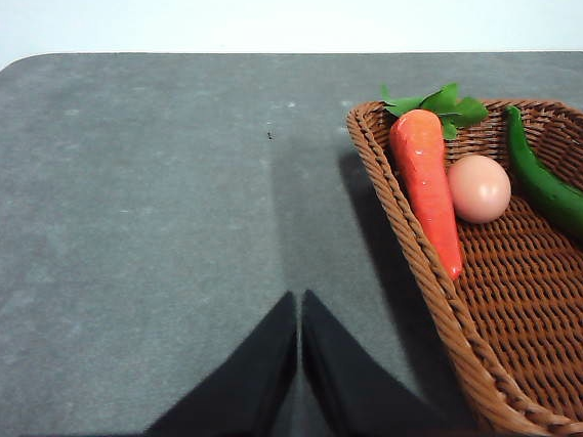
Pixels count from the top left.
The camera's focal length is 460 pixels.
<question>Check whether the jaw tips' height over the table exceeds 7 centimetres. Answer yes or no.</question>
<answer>yes</answer>
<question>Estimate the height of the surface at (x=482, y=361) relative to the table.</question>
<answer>6.0 centimetres</answer>
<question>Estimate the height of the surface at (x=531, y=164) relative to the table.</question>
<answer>3.6 centimetres</answer>
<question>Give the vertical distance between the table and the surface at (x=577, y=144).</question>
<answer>4.5 centimetres</answer>
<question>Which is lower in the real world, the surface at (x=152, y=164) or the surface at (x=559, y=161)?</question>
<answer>the surface at (x=152, y=164)</answer>
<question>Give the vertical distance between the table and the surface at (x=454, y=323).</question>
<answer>6.3 centimetres</answer>
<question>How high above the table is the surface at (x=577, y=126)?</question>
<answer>5.5 centimetres</answer>
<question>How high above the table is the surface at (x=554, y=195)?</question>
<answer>3.3 centimetres</answer>
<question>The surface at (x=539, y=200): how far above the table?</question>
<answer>2.3 centimetres</answer>
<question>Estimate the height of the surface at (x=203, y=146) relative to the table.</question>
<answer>0.0 centimetres</answer>
